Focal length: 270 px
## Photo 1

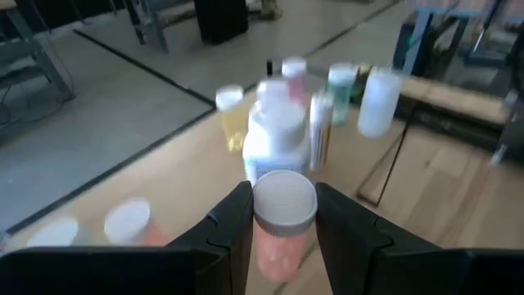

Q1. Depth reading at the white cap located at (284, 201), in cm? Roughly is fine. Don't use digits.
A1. Ten centimetres.

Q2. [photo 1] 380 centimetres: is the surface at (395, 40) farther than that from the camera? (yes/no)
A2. No.

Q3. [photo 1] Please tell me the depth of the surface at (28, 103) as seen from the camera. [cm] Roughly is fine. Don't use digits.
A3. Two hundred forty-two centimetres.

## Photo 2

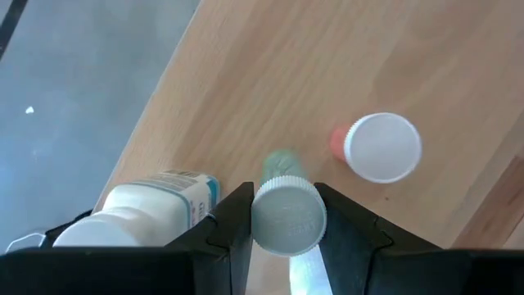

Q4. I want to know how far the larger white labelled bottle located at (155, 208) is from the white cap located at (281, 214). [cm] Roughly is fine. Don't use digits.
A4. Five centimetres.

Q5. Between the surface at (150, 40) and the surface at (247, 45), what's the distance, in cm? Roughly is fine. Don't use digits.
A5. One hundred twenty-three centimetres.

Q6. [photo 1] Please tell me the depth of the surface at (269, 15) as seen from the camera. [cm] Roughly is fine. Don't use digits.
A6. Three hundred fifty-five centimetres.

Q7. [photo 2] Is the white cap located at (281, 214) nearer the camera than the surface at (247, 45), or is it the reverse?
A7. The white cap located at (281, 214).

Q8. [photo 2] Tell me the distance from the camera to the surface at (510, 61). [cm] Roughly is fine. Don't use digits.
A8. Fourteen centimetres.

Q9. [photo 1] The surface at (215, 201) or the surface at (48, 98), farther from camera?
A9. The surface at (48, 98).

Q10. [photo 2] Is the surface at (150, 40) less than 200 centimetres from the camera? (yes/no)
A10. Yes.

